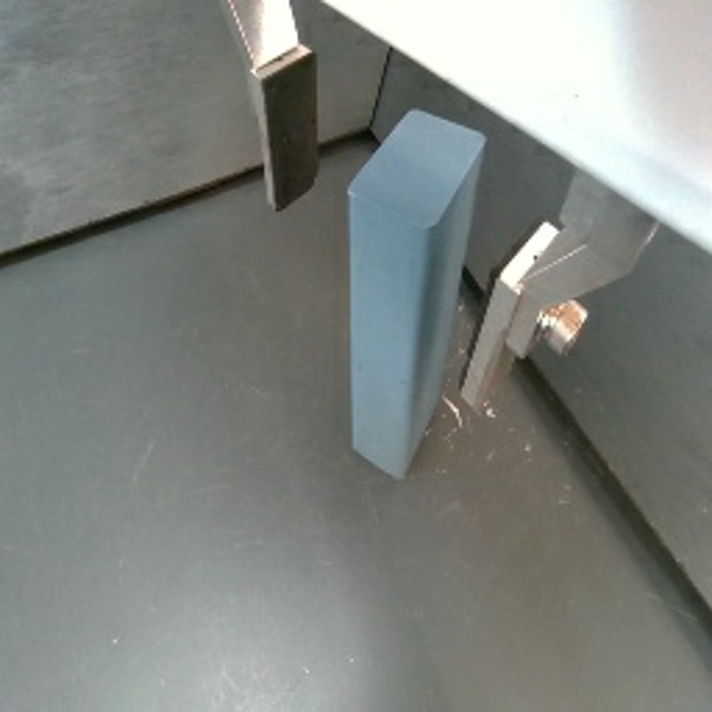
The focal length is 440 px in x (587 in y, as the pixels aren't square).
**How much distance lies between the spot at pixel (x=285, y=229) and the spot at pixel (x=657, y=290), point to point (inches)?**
7.7 in

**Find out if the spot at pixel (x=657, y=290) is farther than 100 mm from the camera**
yes

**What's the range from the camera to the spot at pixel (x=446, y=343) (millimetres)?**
Looks like 176 mm.

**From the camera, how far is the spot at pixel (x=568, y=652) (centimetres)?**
About 15.4 cm from the camera.

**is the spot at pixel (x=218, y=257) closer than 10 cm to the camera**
no

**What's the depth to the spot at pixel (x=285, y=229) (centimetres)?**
The depth is 27.1 cm.

